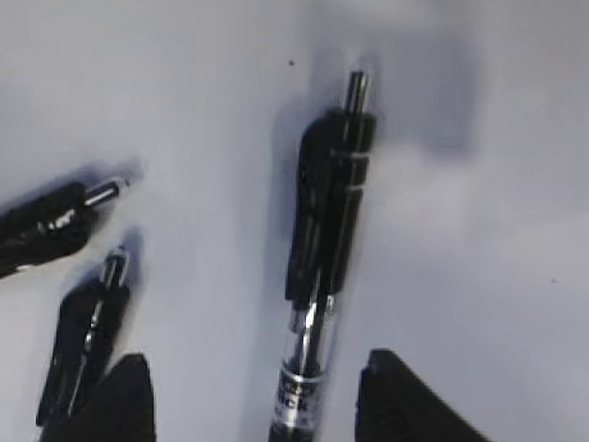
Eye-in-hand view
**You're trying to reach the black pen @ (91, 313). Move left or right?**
left

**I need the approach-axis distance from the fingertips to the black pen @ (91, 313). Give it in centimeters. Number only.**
3.7

